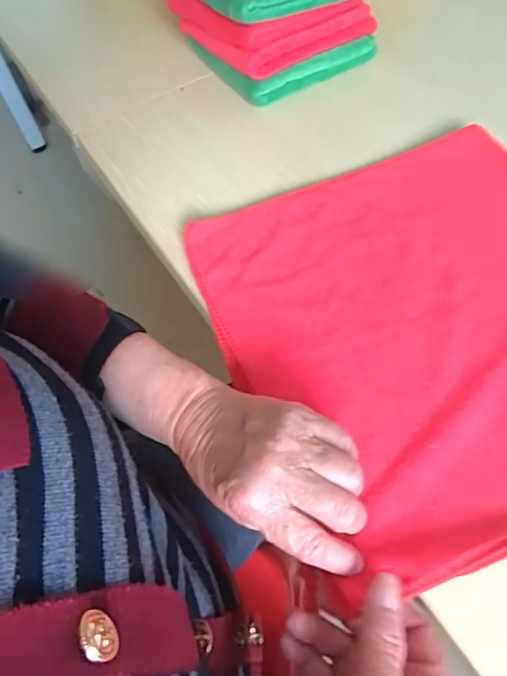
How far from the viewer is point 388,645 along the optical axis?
0.236m

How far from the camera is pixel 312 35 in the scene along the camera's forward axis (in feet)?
1.722

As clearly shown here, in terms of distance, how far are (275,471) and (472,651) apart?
0.145 m

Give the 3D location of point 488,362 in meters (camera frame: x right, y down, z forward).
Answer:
(0.168, 0.017, 0.354)

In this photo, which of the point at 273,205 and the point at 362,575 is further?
the point at 273,205

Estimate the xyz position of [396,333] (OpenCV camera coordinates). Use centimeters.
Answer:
(10.7, -0.4, 37.0)

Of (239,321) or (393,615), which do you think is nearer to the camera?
(393,615)

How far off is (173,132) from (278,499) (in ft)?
1.364

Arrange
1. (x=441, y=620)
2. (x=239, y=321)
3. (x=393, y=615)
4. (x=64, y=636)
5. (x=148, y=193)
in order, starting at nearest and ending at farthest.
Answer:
(x=64, y=636), (x=393, y=615), (x=441, y=620), (x=239, y=321), (x=148, y=193)

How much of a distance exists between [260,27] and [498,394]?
42.0cm

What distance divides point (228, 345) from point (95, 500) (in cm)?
19.4

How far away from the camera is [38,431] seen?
0.633 ft

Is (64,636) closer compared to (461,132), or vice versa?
(64,636)

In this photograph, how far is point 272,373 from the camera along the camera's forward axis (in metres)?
0.360

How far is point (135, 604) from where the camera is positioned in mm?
186

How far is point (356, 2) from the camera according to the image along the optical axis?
1.784 feet

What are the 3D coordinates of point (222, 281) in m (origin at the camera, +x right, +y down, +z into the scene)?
(-0.026, -0.047, 0.403)

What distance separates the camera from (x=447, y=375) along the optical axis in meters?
0.350

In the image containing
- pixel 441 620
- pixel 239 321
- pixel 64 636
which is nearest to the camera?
pixel 64 636

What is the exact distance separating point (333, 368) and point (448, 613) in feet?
0.523

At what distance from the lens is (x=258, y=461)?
0.871ft

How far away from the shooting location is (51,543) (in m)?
0.179

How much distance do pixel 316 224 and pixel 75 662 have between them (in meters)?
0.356
